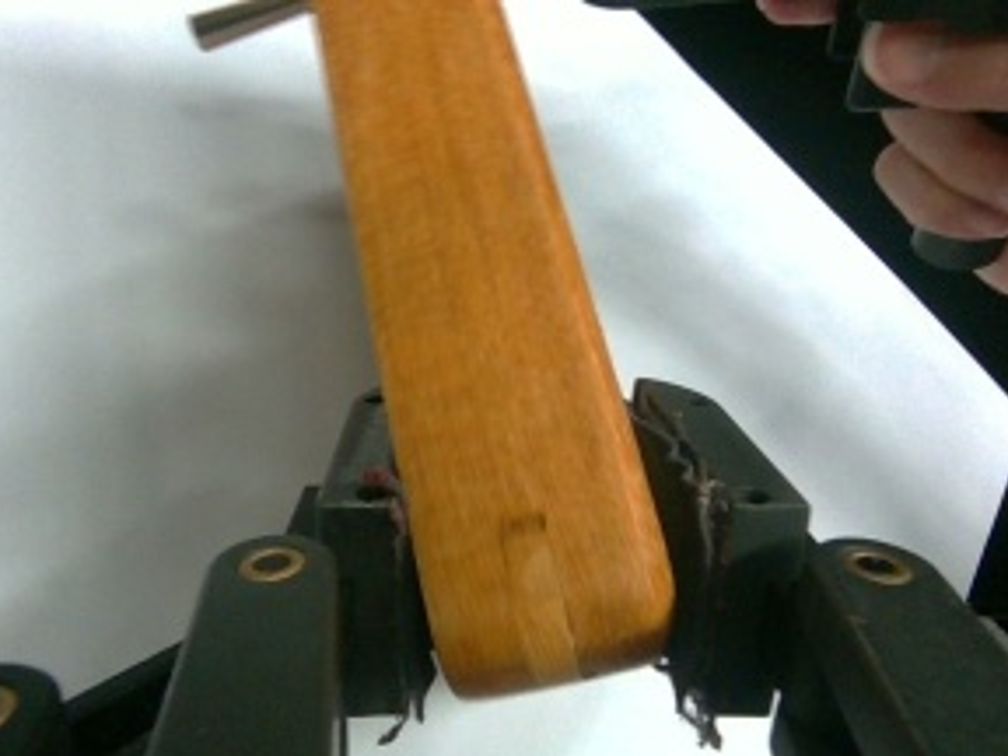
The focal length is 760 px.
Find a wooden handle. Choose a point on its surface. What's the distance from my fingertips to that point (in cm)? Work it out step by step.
Where the fingertips would meet: at (523, 470), depth ≈ 11.4 cm
Wooden handle: at (544, 565), depth ≈ 8.1 cm
Forward = object depth - fingertip depth = 8.1 - 11.4 = -3.3 cm
Right of the fingertips ≈ 0.0 cm
Down from the fingertips ≈ 0.8 cm
Straight-line distance = sqrt(forward^2 + right^2 + down^2) = sqrt((-3.3)^2 + 0.0^2 + 0.8^2) = 3.4 cm
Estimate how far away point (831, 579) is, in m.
0.071
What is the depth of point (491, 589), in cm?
8.1
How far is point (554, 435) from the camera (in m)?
0.084
